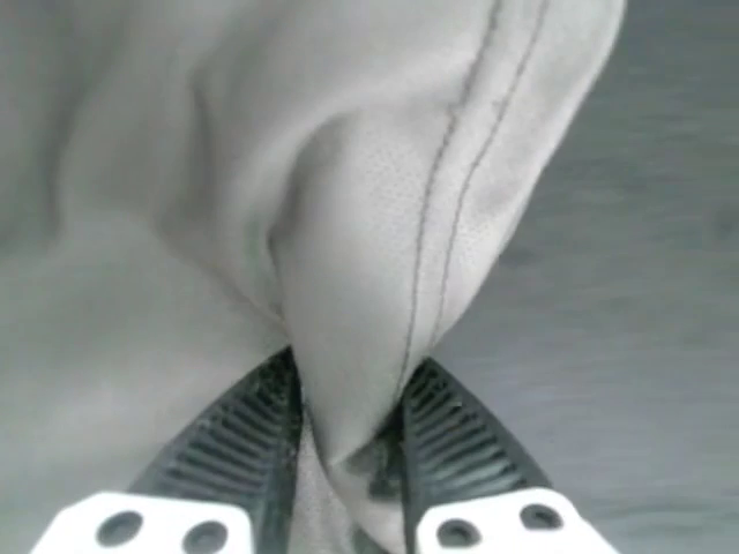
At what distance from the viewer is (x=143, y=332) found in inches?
5.53

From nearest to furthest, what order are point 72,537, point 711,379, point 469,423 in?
point 72,537
point 469,423
point 711,379

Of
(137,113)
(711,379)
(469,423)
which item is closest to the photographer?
(469,423)

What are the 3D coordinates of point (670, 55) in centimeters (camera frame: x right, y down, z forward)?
(9.0, -6.3, 15.5)

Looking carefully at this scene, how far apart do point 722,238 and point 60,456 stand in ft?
0.662

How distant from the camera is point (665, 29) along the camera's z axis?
0.154m

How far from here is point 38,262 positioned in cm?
13.9

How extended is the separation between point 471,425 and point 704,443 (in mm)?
122

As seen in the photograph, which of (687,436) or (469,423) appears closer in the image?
(469,423)

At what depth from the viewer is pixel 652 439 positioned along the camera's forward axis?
168 mm

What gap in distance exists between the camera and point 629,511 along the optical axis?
0.556ft

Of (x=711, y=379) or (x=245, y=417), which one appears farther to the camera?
(x=711, y=379)

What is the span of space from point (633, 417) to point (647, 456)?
0.014 m

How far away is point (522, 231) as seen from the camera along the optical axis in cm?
16.0

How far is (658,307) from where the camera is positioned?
163 millimetres

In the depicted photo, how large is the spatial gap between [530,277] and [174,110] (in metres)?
0.111

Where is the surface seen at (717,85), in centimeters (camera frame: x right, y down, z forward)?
(10.5, -5.5, 15.6)

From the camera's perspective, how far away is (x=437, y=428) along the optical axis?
0.305 feet

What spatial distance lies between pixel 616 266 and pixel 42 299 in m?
0.164

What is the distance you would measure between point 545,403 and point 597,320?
30 mm

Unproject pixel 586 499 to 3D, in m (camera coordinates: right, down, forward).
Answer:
(0.070, 0.073, 0.167)

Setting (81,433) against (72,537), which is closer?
(72,537)

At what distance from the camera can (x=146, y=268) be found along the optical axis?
14.0 centimetres
